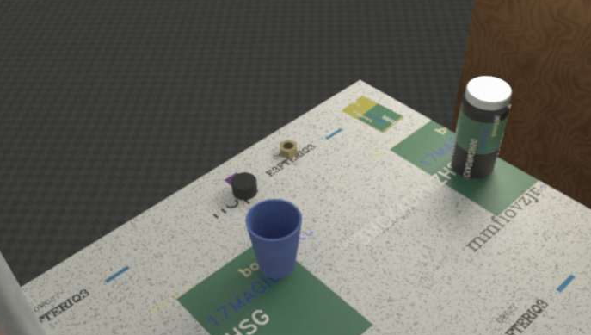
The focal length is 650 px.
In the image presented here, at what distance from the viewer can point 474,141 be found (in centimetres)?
89.5

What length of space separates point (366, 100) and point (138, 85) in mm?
1538

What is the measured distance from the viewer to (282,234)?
83.8 cm

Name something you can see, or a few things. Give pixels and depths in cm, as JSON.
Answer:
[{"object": "jar", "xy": [480, 127], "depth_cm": 87.5}, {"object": "cylinder", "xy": [244, 186], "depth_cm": 91.5}, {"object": "card", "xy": [372, 114], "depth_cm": 106.0}, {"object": "nut", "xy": [288, 149], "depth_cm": 98.4}]

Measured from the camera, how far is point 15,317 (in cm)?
51.3

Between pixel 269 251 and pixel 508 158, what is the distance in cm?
82.7

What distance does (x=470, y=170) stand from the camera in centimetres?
93.1

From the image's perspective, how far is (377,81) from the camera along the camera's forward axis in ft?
7.924

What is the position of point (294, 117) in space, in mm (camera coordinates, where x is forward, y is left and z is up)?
(2274, 3, 174)

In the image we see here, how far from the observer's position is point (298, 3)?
112.04 inches

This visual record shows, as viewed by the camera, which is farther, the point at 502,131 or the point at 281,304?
the point at 502,131

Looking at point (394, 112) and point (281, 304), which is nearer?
point (281, 304)

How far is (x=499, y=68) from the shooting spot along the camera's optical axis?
52.33 inches

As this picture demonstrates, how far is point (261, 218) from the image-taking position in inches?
32.11

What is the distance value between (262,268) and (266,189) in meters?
0.158

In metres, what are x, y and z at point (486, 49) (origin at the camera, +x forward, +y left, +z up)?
(1.330, -0.385, 0.238)

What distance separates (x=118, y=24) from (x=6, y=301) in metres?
2.431
